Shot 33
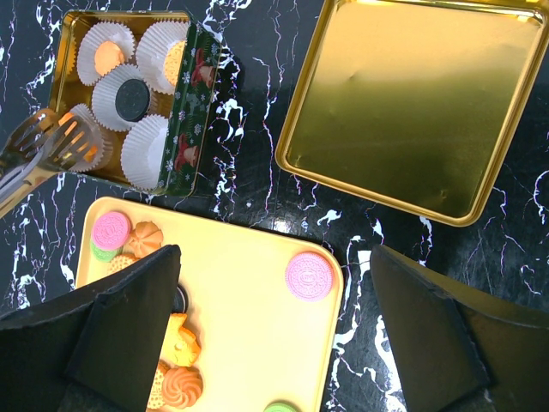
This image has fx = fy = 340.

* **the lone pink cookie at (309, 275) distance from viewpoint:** 30 centimeters.
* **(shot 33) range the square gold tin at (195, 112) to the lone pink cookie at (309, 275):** 19 centimeters.
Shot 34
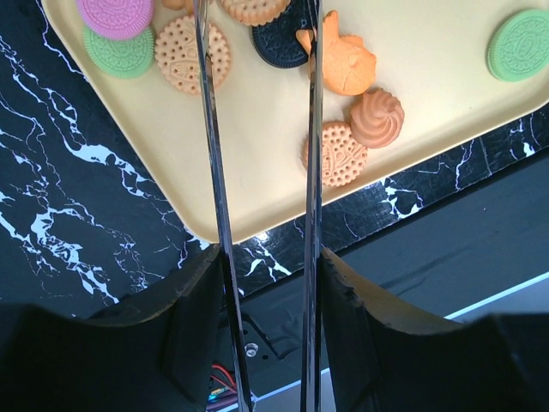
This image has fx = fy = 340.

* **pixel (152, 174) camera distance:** 25 centimeters.
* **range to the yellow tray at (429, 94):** 24 centimeters.
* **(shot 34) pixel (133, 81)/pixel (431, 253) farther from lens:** Pixel (431, 253).
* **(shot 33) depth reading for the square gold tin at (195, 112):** 33 centimeters.
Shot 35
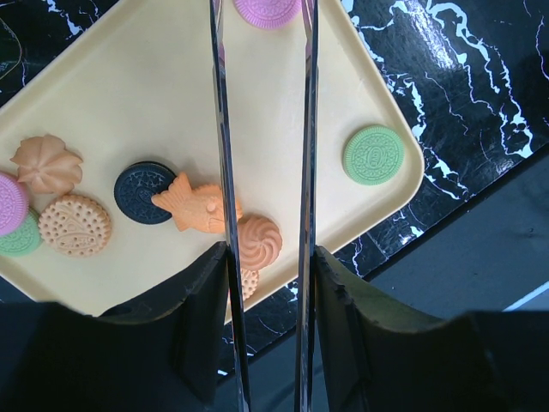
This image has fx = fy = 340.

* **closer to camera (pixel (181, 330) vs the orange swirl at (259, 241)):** Pixel (181, 330).
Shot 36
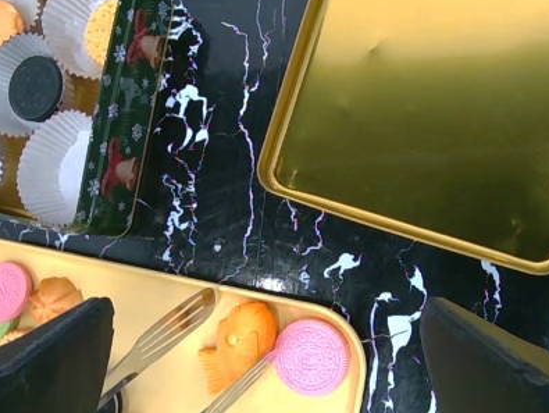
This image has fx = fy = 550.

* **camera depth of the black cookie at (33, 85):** 38 centimeters.
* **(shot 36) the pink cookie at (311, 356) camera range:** 30 centimeters.
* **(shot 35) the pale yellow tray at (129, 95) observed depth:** 22 centimeters.
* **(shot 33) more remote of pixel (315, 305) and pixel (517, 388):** Pixel (315, 305).
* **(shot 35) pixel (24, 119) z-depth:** 22 centimeters.
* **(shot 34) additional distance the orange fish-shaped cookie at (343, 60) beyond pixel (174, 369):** 14 centimeters.
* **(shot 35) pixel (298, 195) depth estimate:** 26 centimeters.
